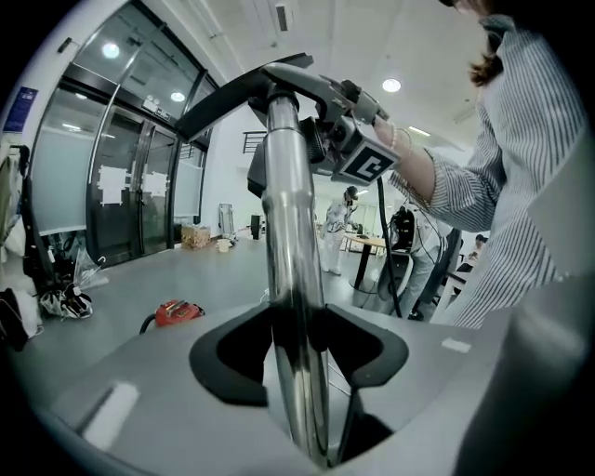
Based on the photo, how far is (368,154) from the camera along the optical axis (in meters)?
0.129

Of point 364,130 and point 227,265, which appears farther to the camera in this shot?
point 227,265

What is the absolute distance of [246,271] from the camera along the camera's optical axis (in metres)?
2.158

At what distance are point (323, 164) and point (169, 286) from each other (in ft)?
6.825

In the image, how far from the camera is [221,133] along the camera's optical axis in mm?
3114

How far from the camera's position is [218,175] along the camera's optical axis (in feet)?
11.411

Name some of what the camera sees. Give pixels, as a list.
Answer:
- tube [288, 232]

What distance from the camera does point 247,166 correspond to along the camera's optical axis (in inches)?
164.85

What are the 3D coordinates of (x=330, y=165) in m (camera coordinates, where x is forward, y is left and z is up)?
(0.164, -0.043, 0.088)

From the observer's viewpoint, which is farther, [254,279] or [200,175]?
[200,175]

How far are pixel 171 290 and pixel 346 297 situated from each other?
2.176m

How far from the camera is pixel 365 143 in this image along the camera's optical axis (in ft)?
0.384

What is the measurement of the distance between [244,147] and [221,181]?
5.256 feet

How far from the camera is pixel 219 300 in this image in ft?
4.377

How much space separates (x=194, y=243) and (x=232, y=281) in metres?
1.710

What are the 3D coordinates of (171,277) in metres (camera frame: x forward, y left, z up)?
(1.511, 1.710, -0.574)

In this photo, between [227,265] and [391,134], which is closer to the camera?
[391,134]

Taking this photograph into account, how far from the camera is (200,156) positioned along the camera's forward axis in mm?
3028
